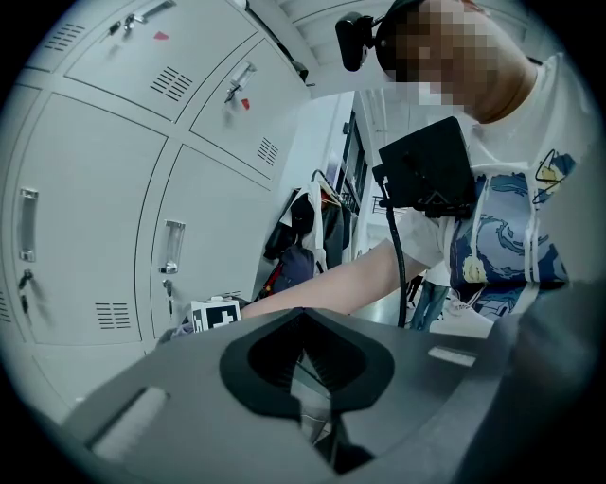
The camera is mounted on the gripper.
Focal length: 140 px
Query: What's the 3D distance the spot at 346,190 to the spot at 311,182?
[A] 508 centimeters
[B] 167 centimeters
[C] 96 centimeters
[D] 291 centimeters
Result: D
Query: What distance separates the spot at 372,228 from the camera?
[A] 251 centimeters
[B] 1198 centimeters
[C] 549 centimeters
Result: C
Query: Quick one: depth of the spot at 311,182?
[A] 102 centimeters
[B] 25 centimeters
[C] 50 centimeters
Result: A
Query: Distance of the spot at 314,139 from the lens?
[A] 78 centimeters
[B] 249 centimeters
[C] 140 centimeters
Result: C
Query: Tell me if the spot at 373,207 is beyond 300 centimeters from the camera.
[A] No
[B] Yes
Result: B
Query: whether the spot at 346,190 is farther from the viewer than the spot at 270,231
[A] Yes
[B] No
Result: A
